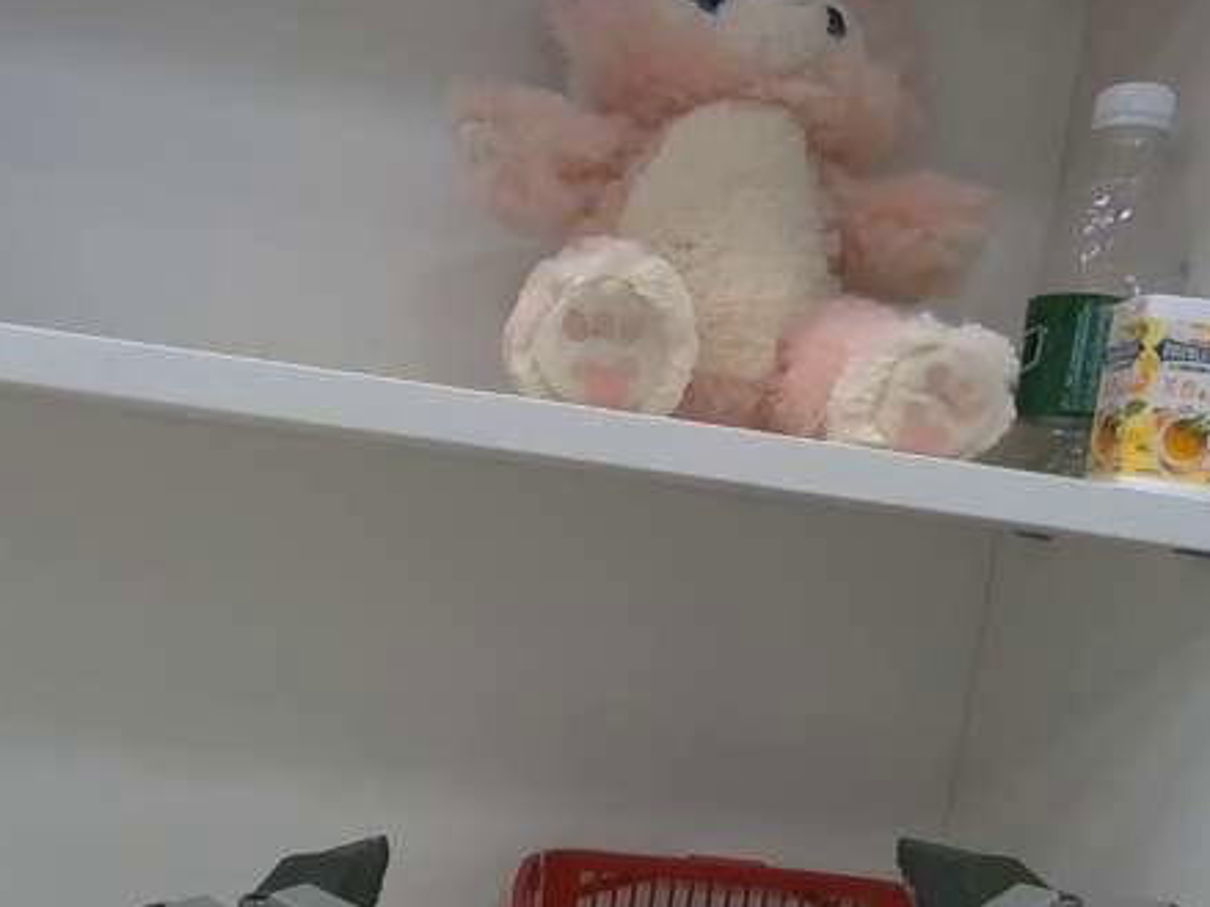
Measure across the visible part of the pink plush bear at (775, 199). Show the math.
Actual span ~ 22.6 cm
Edges: (489, 199), (982, 199)
Apparent span = 982 - 489 = 493 px
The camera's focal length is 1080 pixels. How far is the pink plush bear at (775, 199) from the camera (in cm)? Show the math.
Distance = focal length * actual span / apparent span = 1080 * 22.6 / 493 = 49.5 cm
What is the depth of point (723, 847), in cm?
63.4
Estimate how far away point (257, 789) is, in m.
0.61
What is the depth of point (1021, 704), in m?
0.58
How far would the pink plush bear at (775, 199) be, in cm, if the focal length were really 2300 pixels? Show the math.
Distance = focal length * actual span / apparent span = 2300 * 22.6 / 493 = 105.4 cm
